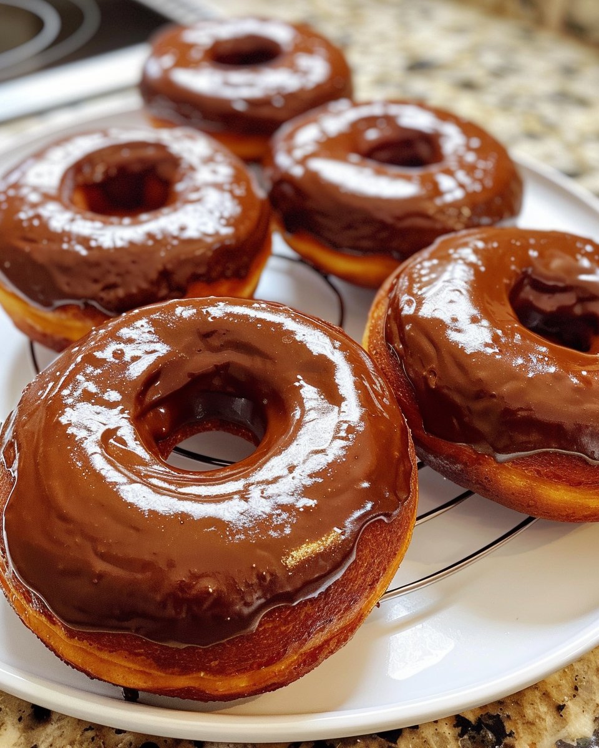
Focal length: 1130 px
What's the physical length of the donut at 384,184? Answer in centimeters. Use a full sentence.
The longest visible dimension of the donut at 384,184 is 8.7 cm.

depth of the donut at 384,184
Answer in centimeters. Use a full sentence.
The camera's distance to the donut at 384,184 comes out to 39.1 cm.

